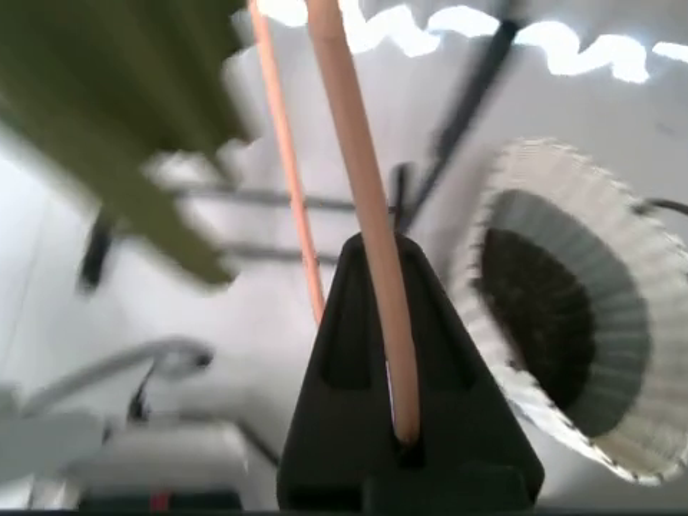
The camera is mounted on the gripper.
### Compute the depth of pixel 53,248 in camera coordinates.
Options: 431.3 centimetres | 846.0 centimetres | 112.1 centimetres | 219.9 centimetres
112.1 centimetres

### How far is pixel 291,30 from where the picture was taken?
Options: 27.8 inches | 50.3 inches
50.3 inches

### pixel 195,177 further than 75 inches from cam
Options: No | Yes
No

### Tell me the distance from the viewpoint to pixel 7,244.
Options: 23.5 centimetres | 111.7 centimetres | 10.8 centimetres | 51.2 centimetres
111.7 centimetres

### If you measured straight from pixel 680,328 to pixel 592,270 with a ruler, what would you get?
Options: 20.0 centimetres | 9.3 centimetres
20.0 centimetres

